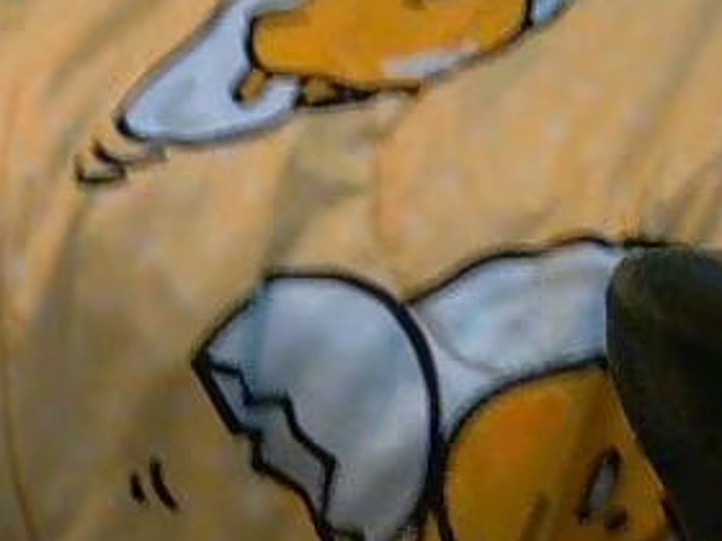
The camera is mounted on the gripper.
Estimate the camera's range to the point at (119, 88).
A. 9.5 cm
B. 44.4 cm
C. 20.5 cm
B
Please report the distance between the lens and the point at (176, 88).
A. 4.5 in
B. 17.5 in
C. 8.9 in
B
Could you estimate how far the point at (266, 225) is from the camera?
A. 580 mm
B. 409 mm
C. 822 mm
B
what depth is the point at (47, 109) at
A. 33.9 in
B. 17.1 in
B
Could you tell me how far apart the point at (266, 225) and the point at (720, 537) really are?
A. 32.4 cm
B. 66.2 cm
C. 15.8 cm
A
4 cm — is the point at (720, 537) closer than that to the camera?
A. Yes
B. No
B
